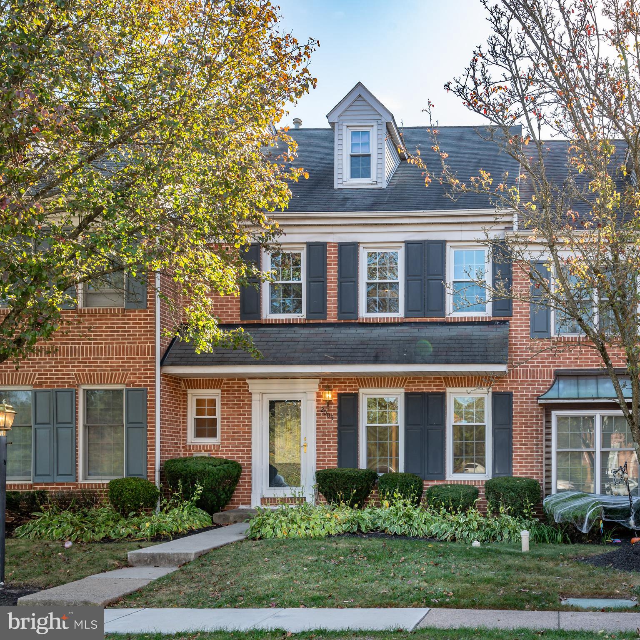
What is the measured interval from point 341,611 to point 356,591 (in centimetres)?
83

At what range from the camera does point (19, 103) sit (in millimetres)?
9094

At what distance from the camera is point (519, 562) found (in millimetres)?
10781

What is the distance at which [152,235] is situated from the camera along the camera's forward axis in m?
11.3

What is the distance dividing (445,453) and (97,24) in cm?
956

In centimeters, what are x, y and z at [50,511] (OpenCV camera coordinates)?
(-475, 338, 1462)

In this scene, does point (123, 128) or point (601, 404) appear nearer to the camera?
point (123, 128)

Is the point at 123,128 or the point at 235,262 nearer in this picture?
the point at 123,128

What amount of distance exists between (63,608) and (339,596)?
288cm

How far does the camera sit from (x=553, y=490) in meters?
15.0

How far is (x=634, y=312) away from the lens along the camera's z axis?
940cm

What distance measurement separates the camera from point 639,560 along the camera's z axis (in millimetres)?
10445

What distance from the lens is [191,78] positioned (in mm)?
11812

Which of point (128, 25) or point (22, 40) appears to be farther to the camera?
point (128, 25)

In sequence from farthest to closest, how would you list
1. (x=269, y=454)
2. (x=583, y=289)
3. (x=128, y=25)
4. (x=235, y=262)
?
(x=269, y=454) > (x=235, y=262) > (x=128, y=25) > (x=583, y=289)

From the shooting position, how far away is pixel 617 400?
1323 centimetres

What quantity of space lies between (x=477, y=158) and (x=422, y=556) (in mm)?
10478

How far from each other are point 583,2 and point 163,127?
556 cm

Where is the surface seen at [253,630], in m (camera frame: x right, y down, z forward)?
(-0.60, 2.82, 7.52)

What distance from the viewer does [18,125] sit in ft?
35.9

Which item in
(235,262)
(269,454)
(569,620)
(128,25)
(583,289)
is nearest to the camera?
(569,620)

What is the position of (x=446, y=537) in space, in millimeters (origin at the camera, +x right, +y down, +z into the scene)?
(1956, 3350, 12789)

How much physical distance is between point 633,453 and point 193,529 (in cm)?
796
